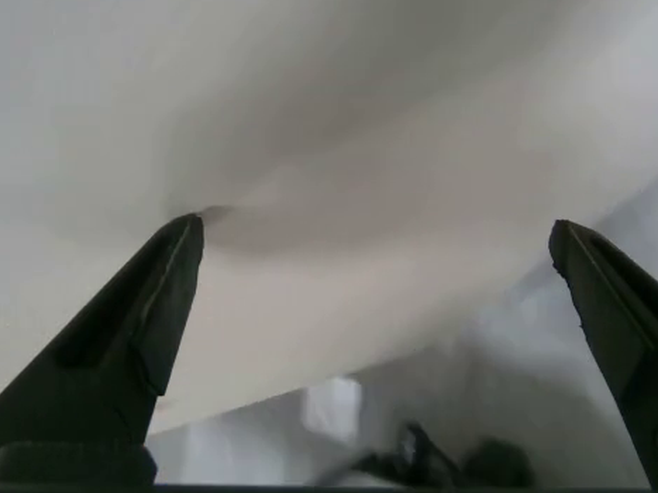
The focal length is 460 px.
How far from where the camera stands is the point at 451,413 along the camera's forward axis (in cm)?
66.4

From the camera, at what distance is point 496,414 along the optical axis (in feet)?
2.056

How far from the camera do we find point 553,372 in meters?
0.590

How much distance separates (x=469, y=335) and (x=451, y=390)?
0.084 m

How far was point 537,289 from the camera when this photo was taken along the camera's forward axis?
60.8 centimetres

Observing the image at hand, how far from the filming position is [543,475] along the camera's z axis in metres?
0.588

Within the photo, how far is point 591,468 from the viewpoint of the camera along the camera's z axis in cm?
55.5

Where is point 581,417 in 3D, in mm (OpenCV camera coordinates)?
(314, 213, 566)

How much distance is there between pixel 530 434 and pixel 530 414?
0.025 meters

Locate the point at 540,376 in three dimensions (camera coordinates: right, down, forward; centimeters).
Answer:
(27.7, 17.1, 59.9)

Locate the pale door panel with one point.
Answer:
(320, 117)

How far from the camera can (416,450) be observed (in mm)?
476

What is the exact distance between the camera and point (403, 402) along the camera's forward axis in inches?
28.00
